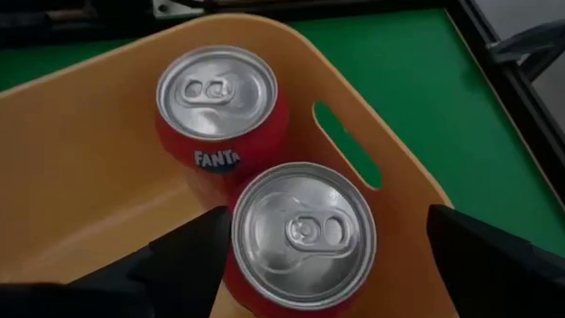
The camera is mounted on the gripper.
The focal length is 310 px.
| camera range to point (x=25, y=268) | 22 cm |
| deeper object, point (x=449, y=33) vs point (x=277, y=145) | Point (x=449, y=33) |
| depth reading for the red can at (x=303, y=242) | 11 cm |
| camera range to point (x=148, y=154) | 23 cm |
| depth to point (x=82, y=189) | 22 cm |
